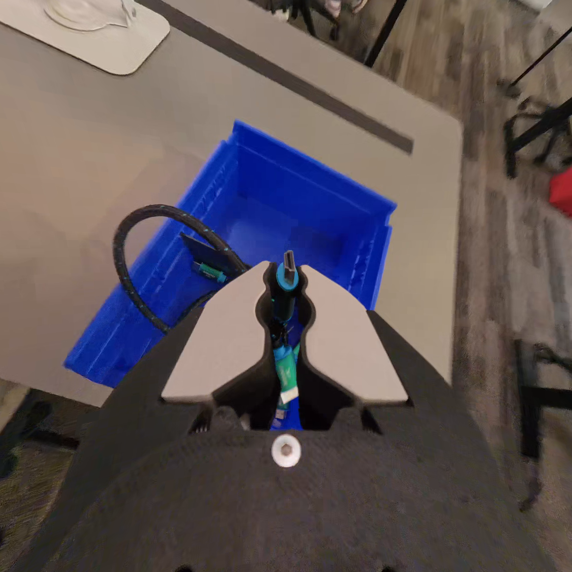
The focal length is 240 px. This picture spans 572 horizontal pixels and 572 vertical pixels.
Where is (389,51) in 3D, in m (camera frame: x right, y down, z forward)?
(0.803, -1.820, 1.862)

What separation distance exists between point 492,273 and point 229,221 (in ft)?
5.620

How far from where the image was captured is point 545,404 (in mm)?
1132

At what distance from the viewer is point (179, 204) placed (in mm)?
217

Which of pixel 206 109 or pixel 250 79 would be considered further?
pixel 250 79

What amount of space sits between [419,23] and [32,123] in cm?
317.0

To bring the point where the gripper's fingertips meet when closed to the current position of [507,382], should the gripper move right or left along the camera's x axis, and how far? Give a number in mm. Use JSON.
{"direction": "right", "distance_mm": 1137}

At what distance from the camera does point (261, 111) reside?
417 millimetres

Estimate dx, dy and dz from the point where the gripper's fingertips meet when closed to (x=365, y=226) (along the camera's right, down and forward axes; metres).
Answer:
(0.109, -0.072, 0.188)

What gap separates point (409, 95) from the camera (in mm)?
544

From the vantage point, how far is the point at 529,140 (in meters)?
1.742

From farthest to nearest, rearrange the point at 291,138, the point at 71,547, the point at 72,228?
1. the point at 291,138
2. the point at 72,228
3. the point at 71,547

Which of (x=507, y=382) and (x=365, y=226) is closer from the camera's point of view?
(x=365, y=226)

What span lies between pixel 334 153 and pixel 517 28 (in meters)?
4.205

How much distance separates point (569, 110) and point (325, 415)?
261.3 cm

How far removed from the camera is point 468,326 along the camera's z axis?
50.07 inches

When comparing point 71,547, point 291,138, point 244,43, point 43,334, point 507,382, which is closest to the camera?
point 71,547

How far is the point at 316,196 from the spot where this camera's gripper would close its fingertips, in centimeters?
20.7

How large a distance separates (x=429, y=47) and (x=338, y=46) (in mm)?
975

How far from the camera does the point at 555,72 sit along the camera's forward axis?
257.5 cm

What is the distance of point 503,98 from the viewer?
6.935 feet

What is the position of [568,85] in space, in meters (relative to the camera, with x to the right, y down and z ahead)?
(3.017, -2.142, 2.562)

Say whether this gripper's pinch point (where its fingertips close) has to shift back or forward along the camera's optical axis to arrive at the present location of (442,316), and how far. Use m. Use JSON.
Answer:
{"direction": "forward", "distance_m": 0.239}

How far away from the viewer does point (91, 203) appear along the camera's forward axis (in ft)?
0.982

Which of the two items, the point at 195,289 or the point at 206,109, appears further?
the point at 206,109

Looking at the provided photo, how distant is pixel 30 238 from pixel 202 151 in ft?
0.785

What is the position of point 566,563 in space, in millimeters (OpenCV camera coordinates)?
(1212, 1198, 1036)
